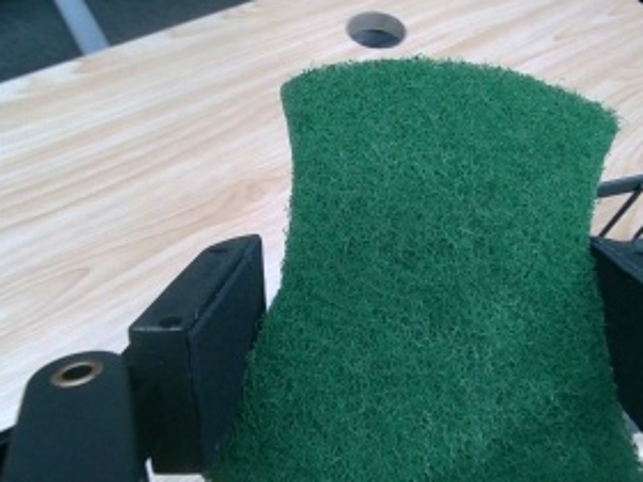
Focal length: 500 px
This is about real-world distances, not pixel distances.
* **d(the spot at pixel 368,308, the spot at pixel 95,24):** 156 centimeters
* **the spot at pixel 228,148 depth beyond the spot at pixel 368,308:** 26 centimeters
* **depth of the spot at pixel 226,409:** 8 centimeters
